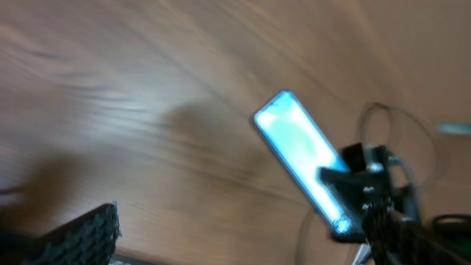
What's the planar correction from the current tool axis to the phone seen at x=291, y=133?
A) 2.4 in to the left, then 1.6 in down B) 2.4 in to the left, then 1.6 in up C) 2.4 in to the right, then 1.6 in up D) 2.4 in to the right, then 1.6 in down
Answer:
D)
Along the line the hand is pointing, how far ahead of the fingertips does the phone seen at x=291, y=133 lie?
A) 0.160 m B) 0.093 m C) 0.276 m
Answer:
A)
